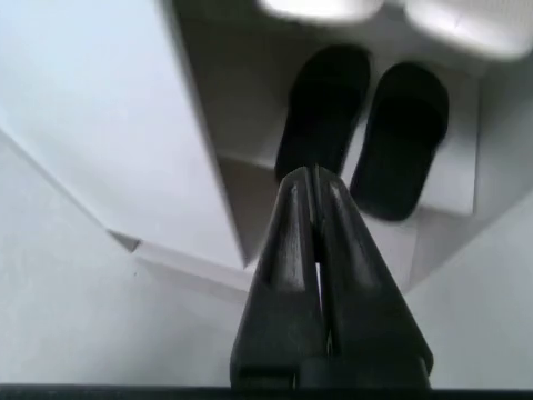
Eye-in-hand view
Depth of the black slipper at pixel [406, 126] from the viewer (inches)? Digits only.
17.5

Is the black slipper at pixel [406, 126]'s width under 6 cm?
No.

